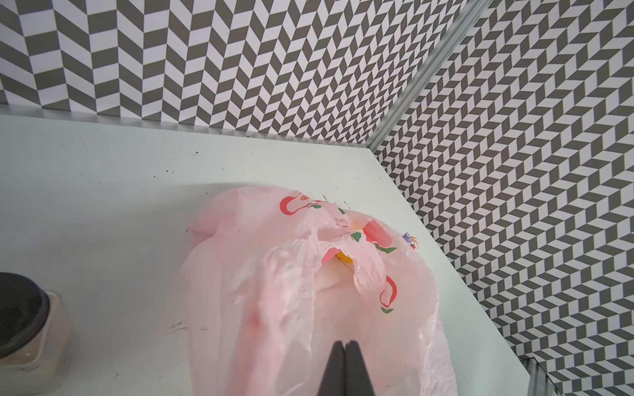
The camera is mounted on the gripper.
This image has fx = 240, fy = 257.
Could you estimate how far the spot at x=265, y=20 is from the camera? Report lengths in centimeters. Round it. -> 38
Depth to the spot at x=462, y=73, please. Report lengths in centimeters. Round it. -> 60
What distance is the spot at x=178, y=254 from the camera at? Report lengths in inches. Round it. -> 12
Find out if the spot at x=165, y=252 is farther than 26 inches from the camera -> no
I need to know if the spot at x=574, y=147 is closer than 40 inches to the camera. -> yes
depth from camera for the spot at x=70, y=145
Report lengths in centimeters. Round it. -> 31
